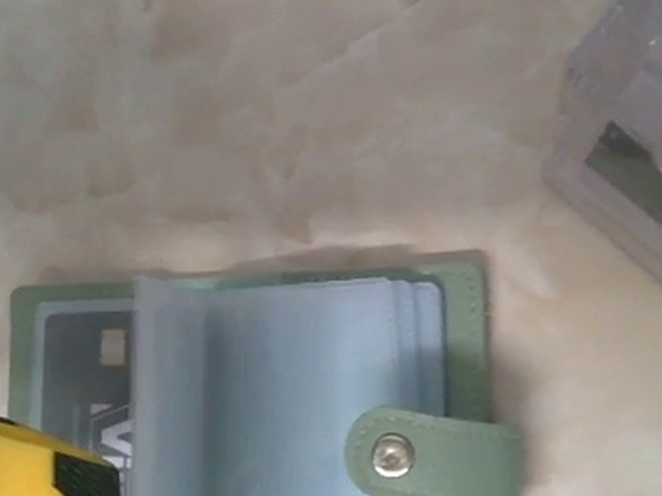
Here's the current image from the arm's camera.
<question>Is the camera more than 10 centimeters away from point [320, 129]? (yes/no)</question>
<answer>Yes</answer>
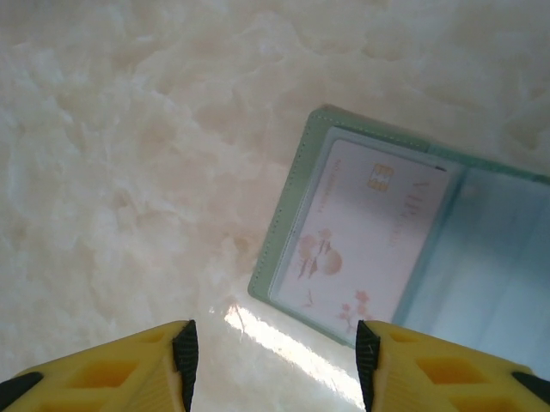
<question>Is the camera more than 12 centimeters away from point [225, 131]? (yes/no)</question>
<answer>Yes</answer>
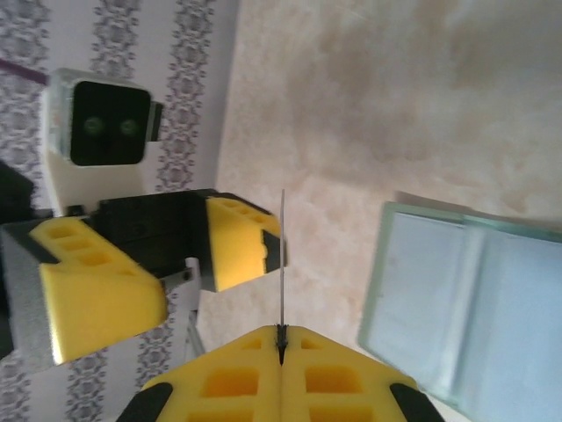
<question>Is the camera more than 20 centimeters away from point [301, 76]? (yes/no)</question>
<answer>Yes</answer>
